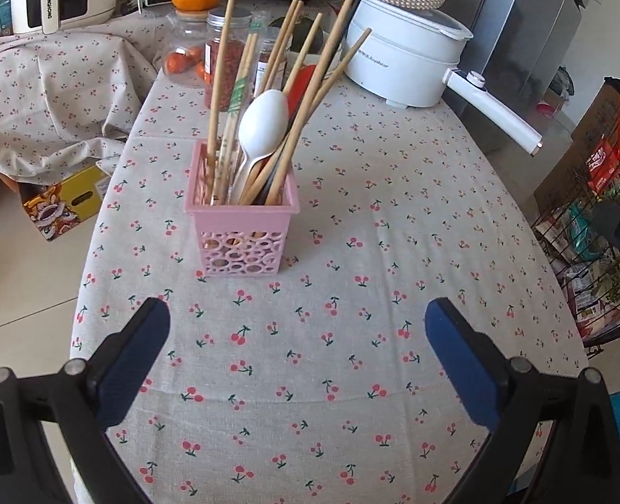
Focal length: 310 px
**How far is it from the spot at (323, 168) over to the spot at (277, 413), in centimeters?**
28.2 cm

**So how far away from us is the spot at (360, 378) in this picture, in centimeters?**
24.5 cm

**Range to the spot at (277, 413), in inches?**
8.5 in

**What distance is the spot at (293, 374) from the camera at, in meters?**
0.237 m

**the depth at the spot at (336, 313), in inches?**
10.8 in

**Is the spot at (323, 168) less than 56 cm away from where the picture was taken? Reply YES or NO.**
YES

